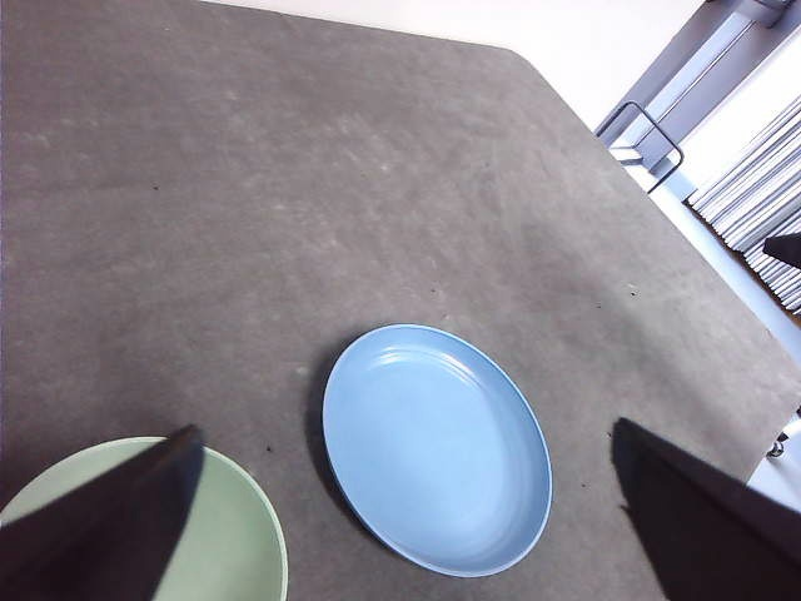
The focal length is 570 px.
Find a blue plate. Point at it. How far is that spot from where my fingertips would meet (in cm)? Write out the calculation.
Where the fingertips would meet: at (414, 437), depth: about 12.3 cm
Blue plate: at (438, 451), depth: about 44.3 cm
Forward = object depth - fingertip depth = 44.3 - 12.3 = 32.0 cm
Right of the fingertips: about 2.1 cm
Down from the fingertips: about 8.7 cm
Total distance = sqrt(forward^2 + right^2 + down^2) = sqrt(32.0^2 + 2.1^2 + 8.7^2) = 33.2 cm
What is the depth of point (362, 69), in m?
0.76
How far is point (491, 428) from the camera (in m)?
0.48
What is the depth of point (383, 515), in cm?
38.5
